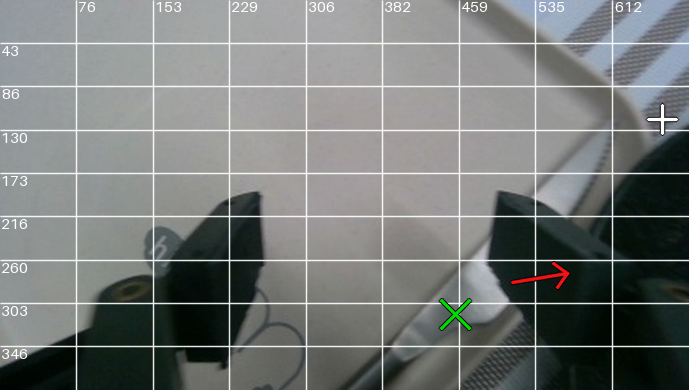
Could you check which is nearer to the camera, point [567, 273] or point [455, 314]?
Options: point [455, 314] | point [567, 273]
point [567, 273]
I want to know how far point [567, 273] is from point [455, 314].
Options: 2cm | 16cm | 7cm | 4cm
7cm
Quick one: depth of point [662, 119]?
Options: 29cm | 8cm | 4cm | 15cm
15cm
